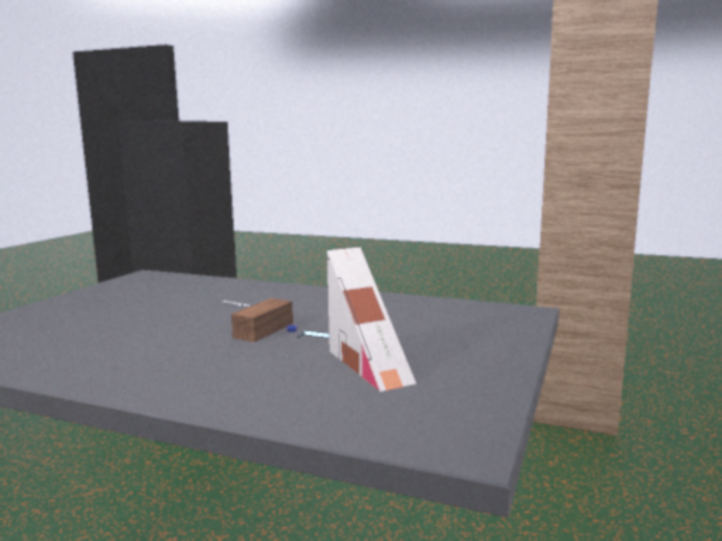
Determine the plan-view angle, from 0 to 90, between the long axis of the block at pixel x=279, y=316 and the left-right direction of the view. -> ~62 degrees
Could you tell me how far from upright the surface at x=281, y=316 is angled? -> ~1 degree
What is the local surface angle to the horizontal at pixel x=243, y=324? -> ~89 degrees
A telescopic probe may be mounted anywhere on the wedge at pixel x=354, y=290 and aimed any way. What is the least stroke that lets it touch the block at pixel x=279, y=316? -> ~10.8 cm
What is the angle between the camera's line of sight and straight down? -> ~77 degrees
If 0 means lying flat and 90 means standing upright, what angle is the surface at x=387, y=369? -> ~44 degrees
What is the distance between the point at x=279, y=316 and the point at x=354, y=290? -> ~17.7 cm
